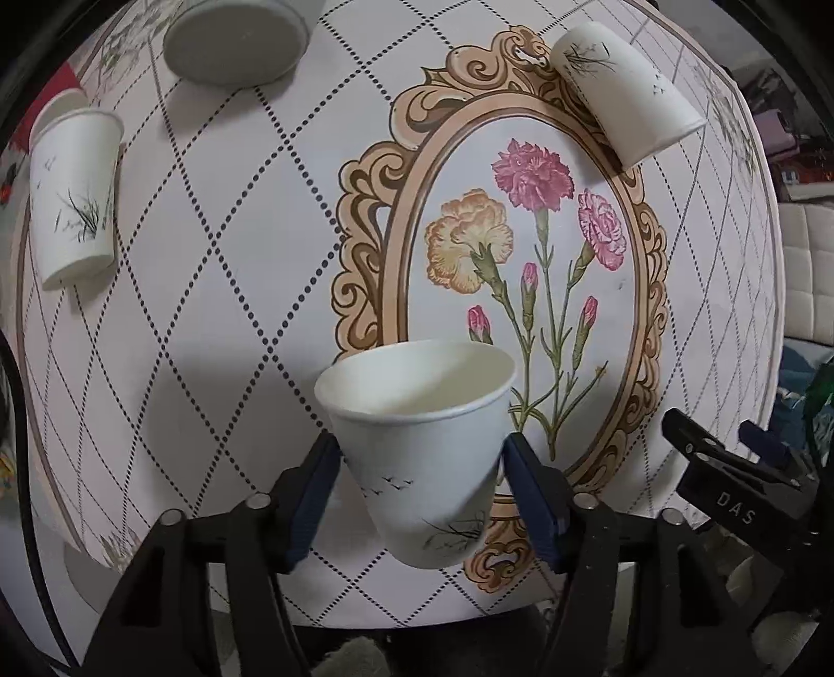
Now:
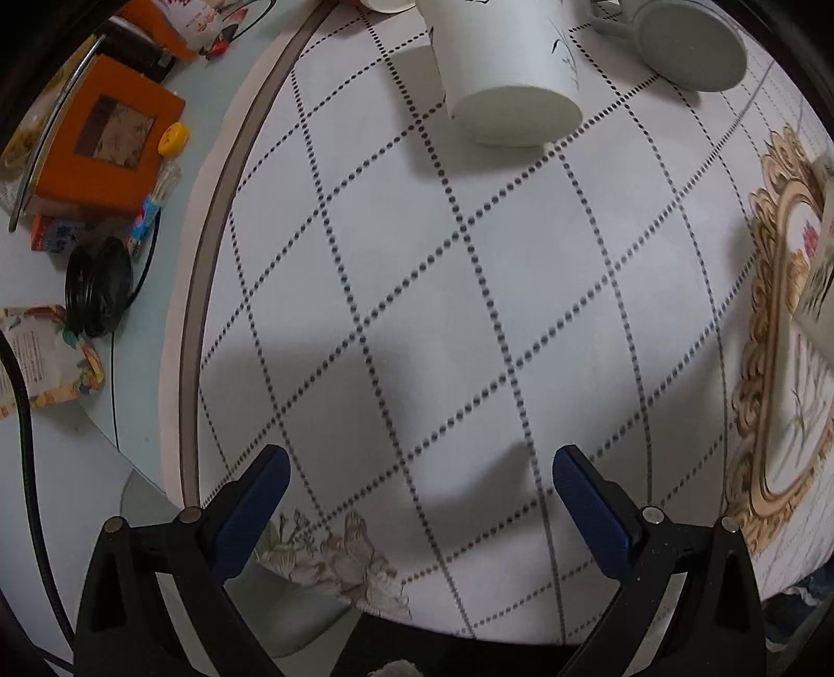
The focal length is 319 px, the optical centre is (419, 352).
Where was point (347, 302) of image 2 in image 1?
[73, 405]
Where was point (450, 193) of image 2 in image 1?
[85, 323]
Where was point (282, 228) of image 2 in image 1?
[43, 363]
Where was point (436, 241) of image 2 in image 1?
[87, 359]
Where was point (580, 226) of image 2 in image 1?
[138, 319]
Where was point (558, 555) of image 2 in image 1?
hidden
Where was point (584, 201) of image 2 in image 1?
[139, 296]
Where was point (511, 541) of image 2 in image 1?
hidden
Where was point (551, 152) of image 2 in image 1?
[121, 262]
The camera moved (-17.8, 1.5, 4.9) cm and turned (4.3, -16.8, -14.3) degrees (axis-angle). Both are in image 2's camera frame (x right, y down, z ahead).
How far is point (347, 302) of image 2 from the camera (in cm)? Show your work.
Match in image 1: (73, 405)
Lens distortion: too large to triangulate
Depth ≈ 14.0 cm
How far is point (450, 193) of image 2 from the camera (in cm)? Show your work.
Match in image 1: (85, 323)
Lens distortion: too large to triangulate
Depth ≈ 12.8 cm
